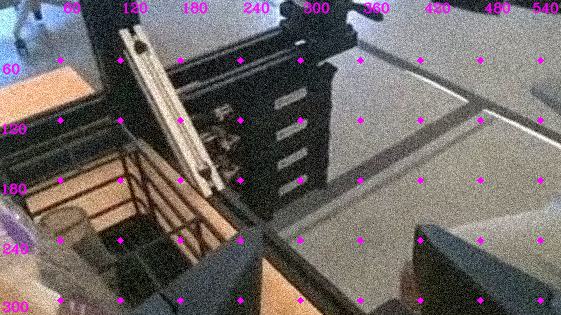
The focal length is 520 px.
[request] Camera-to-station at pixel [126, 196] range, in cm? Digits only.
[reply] 42
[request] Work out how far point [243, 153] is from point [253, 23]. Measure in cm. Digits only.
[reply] 217
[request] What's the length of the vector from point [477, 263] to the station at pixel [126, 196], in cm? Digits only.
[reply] 37
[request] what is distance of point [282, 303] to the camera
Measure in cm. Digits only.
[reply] 33
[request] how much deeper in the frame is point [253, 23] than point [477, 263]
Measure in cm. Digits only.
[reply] 255
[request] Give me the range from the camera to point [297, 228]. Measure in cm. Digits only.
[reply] 155
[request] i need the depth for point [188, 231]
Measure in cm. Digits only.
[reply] 37
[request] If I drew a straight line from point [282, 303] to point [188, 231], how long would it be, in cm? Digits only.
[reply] 9
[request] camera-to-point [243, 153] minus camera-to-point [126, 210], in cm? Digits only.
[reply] 17
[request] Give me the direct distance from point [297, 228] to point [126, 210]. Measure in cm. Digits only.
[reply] 117
